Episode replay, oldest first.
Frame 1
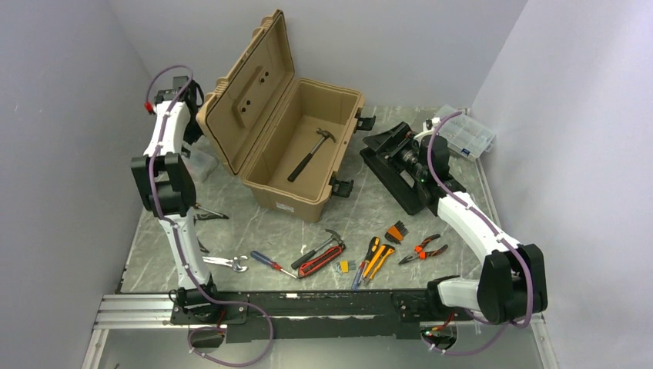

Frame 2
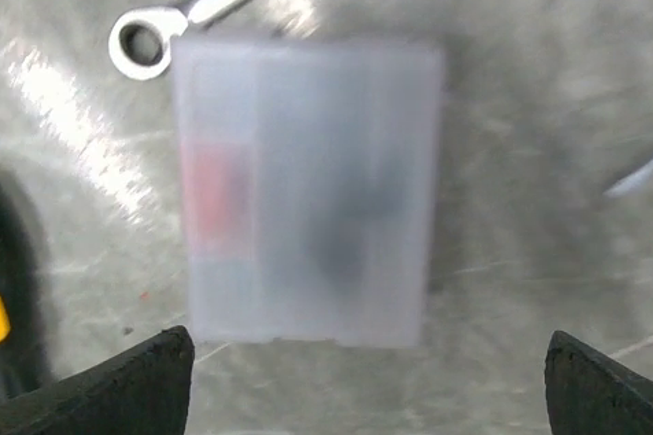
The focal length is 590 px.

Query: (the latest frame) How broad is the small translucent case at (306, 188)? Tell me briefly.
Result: 0.083 m, roughly.
